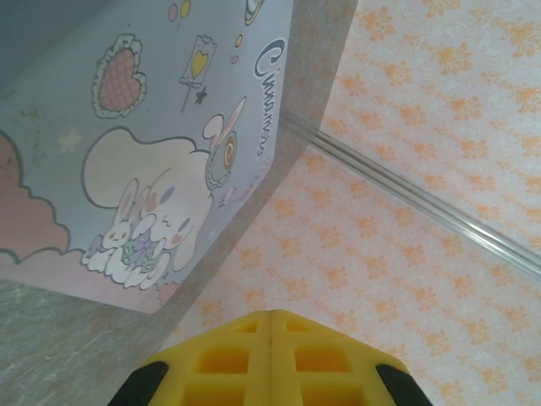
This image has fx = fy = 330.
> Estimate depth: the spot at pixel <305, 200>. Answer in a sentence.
Relative to the camera, the spot at pixel <305, 200> sits at a depth of 79.6cm.
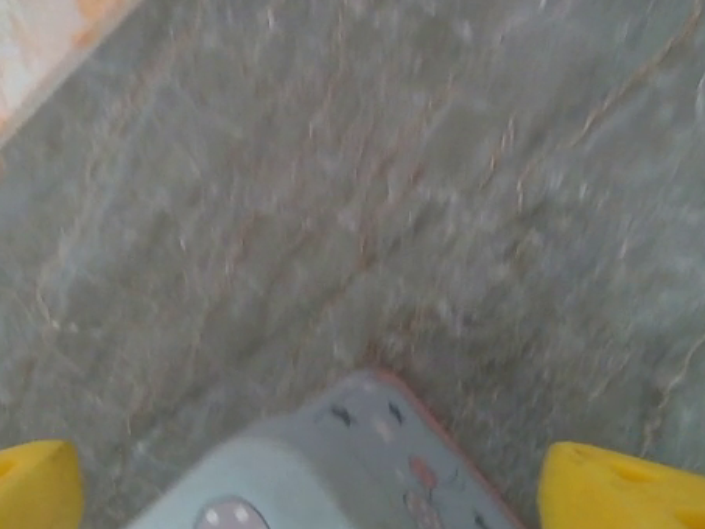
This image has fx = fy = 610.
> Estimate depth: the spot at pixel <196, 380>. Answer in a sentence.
Relative to the camera, the spot at pixel <196, 380> sits at a depth of 19.1cm.
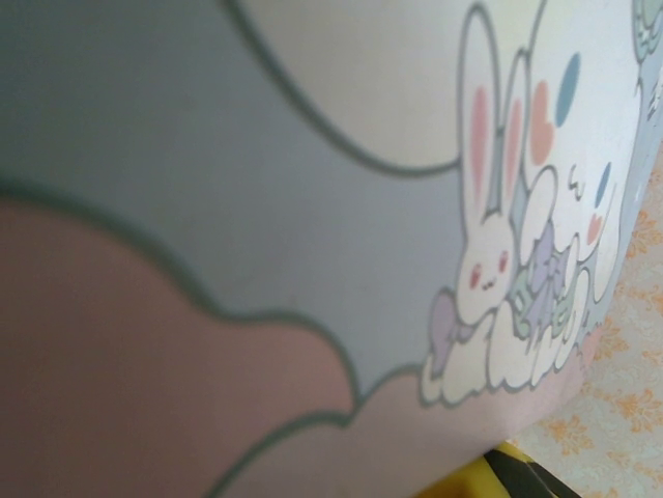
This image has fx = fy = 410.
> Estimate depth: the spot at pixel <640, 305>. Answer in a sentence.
Relative to the camera, the spot at pixel <640, 305> sits at a depth of 50.5cm.
